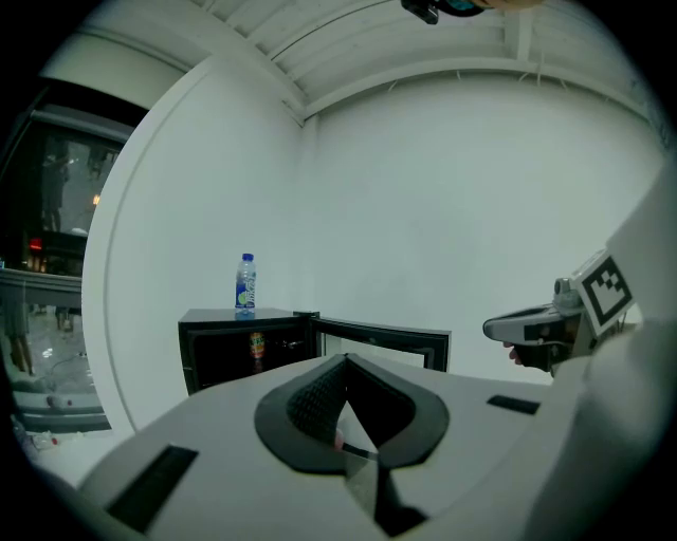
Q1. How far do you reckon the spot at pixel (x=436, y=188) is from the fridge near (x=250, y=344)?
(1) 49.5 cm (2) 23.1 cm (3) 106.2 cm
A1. (3)

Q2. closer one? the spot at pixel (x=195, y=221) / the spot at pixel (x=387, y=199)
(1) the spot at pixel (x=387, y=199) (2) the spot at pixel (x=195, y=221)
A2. (2)

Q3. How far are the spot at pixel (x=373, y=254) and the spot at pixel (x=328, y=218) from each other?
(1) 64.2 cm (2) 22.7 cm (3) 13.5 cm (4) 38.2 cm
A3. (4)

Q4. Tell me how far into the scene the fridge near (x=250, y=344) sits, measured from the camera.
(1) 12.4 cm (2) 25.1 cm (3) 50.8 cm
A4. (3)

